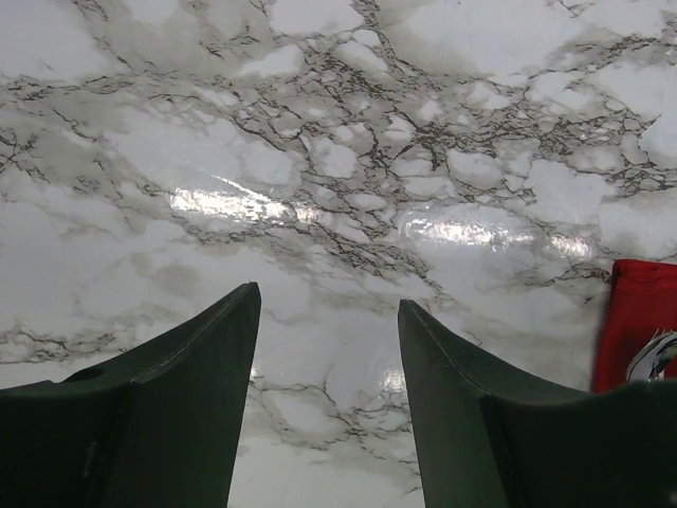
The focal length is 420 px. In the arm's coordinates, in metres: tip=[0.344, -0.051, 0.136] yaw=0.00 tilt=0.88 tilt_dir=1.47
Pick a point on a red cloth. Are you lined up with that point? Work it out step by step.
Red cloth: pixel (642, 309)
Where the gripper would land, going straight down: (309, 288)
Offset right in the picture ≈ 0.221 m
Offset up in the picture ≈ -0.015 m
Picture right, in the arm's axes = (cos(yaw), sin(yaw)) = (cos(0.00), sin(0.00)) = (1.000, 0.000)
Picture up, in the arm's axes = (-sin(yaw), cos(yaw)) = (0.000, 1.000)
Move = offset right × picture right + offset up × picture up = 0.221 × (1.000, 0.000) + (-0.015) × (0.000, 1.000) = (0.221, -0.015) m
New position = tip + move = (0.344, -0.051) + (0.221, -0.015) = (0.565, -0.066) m
Distance to move = √(0.221² + (-0.015)²) = 0.222 m
Lined up (within 0.02 m)? 0.222 ≥ 0.02, so no
